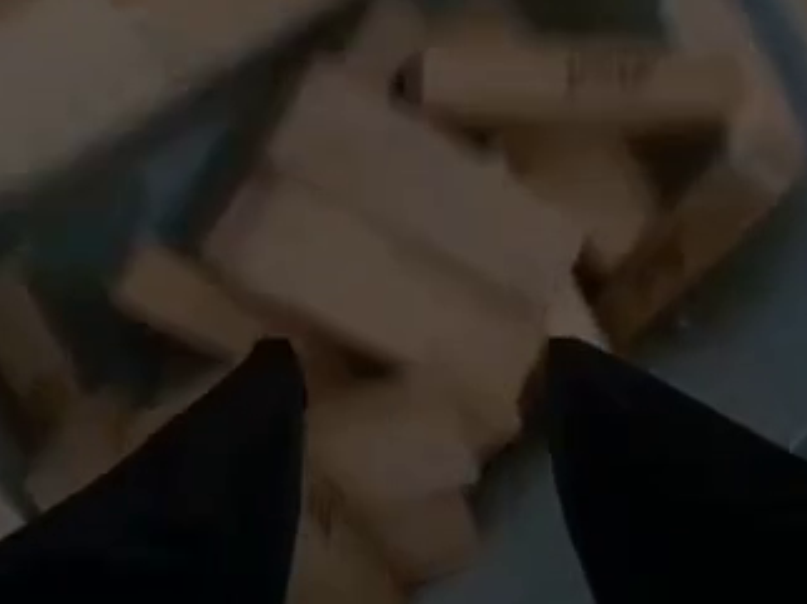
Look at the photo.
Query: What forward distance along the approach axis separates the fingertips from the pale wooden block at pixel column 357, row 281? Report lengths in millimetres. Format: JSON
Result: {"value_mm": 64}
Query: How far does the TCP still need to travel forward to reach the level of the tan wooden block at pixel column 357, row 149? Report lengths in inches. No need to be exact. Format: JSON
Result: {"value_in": 3}
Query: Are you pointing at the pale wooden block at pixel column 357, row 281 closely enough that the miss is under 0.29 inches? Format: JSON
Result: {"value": false}
